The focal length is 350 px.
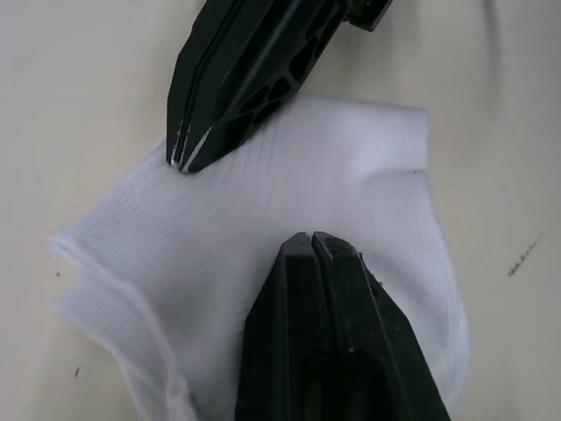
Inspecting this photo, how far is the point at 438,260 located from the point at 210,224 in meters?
0.07

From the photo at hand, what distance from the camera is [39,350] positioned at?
0.09 m

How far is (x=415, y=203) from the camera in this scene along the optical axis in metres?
0.11

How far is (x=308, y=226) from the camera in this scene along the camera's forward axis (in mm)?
102

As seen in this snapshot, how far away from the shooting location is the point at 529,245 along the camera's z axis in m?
0.11

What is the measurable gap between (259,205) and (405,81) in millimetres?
79

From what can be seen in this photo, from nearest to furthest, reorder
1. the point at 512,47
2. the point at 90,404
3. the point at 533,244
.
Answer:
the point at 90,404 < the point at 533,244 < the point at 512,47

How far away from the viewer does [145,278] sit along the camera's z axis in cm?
7.9

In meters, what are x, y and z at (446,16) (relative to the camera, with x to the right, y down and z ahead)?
(0.072, -0.084, 0.150)

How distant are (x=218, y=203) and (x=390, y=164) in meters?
0.06

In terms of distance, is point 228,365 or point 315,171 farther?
point 315,171

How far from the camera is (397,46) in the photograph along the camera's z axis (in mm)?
140

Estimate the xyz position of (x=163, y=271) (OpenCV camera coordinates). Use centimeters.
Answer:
(-2.7, 1.4, 8.1)

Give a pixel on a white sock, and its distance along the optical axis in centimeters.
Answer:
(290,219), 10.2 centimeters

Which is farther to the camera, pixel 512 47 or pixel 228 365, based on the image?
pixel 512 47

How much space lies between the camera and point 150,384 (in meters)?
0.07

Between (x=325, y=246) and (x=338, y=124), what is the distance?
4.9 centimetres

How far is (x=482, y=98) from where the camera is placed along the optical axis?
0.439 feet
